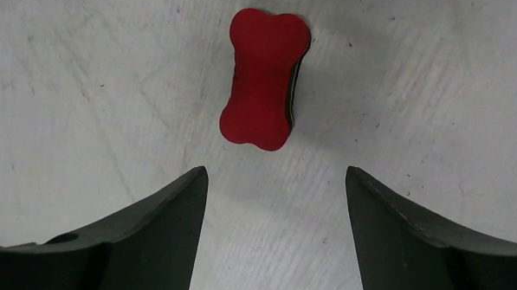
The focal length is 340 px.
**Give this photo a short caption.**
Red bone-shaped object near a black gripper

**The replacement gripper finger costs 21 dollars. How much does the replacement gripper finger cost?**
21 dollars

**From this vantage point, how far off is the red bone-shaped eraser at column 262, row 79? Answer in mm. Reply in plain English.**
Somewhere near 172 mm.

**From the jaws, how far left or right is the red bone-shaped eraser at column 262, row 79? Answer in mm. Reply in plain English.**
Roughly 6 mm to the left for the red bone-shaped eraser at column 262, row 79.

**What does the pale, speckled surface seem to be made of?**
It looks like a hard material such as stone, concrete or laminate, though the photo doesn't settle which.

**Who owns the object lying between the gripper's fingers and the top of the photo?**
Can't tell from the photo.

